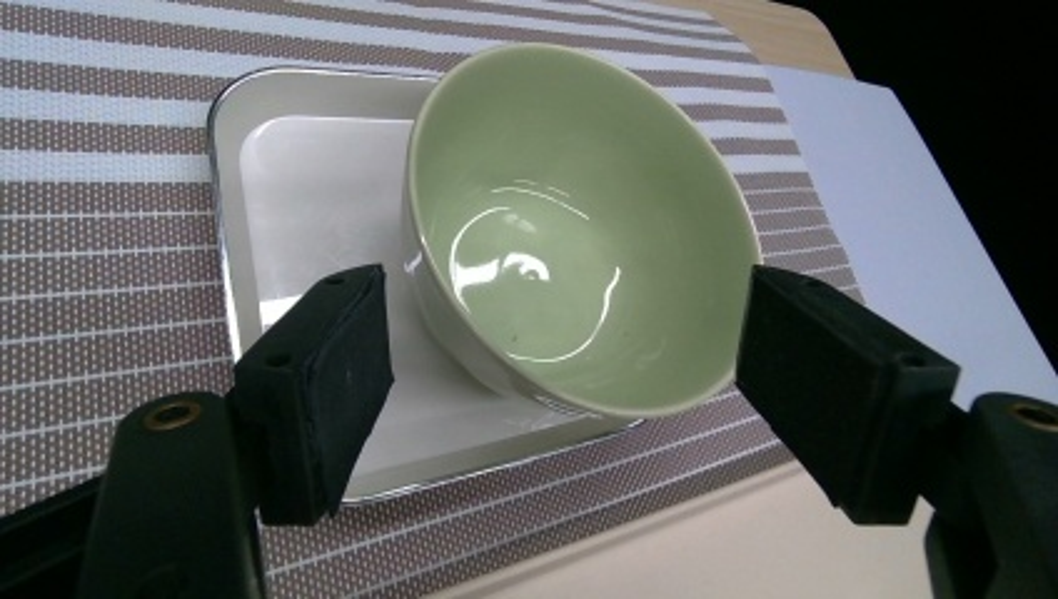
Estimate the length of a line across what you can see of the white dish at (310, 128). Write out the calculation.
Physical size ~ 15.7 cm
Opposite edges: (250, 75), (483, 471)
Size in the image = sqrt((483 - 250)**2 + (471 - 75)**2) = 459 px
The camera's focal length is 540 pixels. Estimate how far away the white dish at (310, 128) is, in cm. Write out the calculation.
Distance = focal length * physical size / size in the image = 540 * 15.7 / 459 = 18.5 cm
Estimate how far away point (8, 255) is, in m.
0.152
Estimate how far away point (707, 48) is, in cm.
33.4
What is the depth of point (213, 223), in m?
0.179
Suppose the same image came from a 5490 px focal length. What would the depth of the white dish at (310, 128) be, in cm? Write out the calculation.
Distance = focal length * physical size / size in the image = 5490 * 15.7 / 459 = 187.8 cm
